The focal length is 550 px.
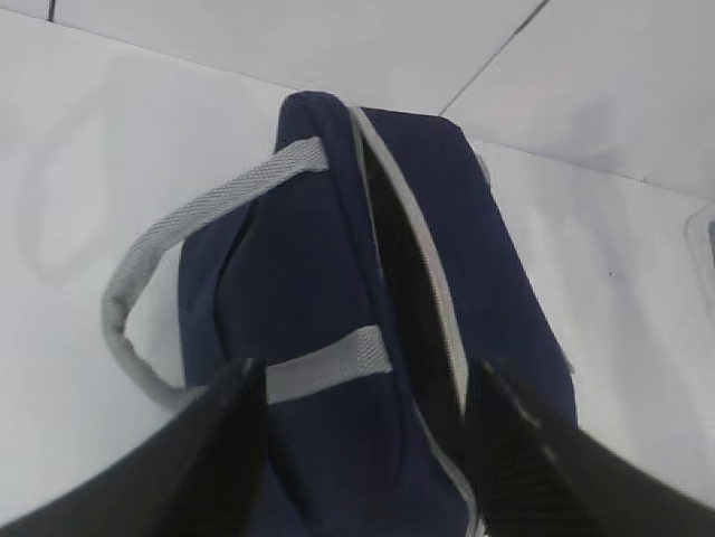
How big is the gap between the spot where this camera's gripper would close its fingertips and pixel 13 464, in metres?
0.295

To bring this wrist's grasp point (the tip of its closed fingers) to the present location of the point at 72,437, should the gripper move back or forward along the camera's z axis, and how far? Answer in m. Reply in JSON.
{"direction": "forward", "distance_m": 0.217}

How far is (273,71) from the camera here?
54.6 cm

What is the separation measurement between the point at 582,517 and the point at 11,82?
48.6 centimetres

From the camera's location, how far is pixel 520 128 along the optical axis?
691 mm

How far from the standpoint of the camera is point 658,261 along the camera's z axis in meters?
0.778

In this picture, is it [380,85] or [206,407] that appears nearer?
[206,407]

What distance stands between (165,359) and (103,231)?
0.107 metres

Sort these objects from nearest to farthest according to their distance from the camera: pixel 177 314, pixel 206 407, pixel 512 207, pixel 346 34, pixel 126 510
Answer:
pixel 126 510 → pixel 206 407 → pixel 177 314 → pixel 346 34 → pixel 512 207

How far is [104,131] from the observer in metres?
0.443

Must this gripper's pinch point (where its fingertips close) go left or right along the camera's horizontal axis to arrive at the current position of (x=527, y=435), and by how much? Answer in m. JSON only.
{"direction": "right", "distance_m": 0.024}

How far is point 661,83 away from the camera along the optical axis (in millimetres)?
653

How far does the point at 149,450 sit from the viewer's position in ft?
0.264

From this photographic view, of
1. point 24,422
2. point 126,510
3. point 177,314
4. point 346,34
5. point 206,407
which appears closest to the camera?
point 126,510

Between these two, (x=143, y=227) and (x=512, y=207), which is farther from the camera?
(x=512, y=207)

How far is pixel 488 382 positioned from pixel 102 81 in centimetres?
46.1

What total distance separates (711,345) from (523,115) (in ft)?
1.314

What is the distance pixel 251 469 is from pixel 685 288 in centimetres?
82.3

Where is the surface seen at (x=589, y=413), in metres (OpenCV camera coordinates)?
(0.237, 0.167, 0.568)

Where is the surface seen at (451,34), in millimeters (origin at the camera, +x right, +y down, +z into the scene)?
(91, -208, 533)

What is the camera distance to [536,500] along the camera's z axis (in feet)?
0.261

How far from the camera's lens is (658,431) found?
606mm

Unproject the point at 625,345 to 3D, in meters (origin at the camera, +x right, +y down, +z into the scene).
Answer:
(0.313, 0.111, 0.649)

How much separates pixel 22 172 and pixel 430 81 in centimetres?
39.2

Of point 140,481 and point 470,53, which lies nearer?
point 140,481

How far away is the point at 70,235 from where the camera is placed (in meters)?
0.393

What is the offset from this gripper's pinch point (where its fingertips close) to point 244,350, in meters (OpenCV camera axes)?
(-0.054, 0.014, 0.130)
